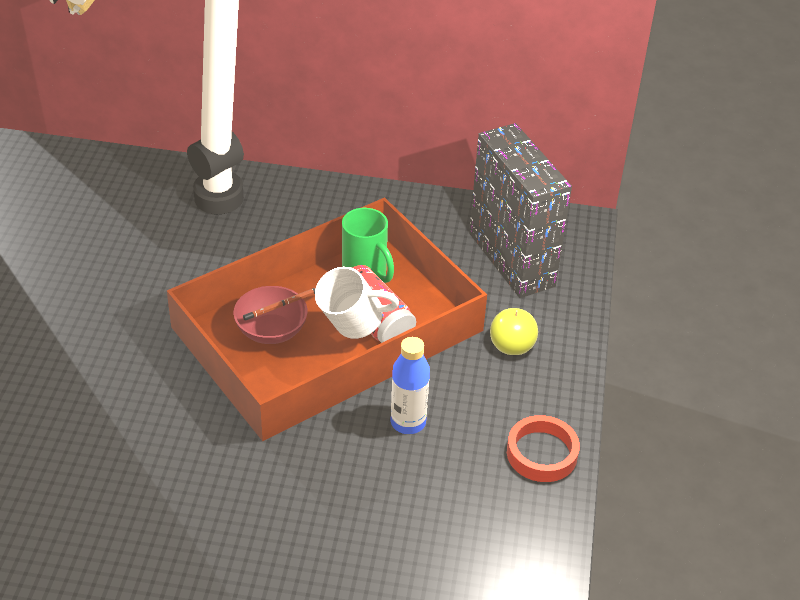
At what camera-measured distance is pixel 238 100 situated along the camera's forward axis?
7.697 ft

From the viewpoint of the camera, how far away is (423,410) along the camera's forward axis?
1.760 m

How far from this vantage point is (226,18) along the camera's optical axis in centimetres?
182.2

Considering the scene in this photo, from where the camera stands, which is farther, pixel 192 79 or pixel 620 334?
pixel 620 334

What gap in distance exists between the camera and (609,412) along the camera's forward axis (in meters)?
2.650

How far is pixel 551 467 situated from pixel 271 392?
0.406 m

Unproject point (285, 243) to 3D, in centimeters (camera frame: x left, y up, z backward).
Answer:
(17.1, 8.4, -194.3)

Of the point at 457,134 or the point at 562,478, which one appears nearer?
the point at 562,478

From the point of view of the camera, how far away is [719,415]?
265.4 cm

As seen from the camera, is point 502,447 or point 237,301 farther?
point 237,301

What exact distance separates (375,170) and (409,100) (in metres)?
0.176

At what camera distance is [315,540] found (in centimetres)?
165.2

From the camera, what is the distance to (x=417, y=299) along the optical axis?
196.7 centimetres

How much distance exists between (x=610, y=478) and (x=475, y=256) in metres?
0.701

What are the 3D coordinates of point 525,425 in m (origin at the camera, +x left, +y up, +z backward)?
(-0.171, -0.171, -1.770)

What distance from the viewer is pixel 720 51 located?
361.2 centimetres

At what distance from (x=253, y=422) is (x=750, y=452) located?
4.016 feet
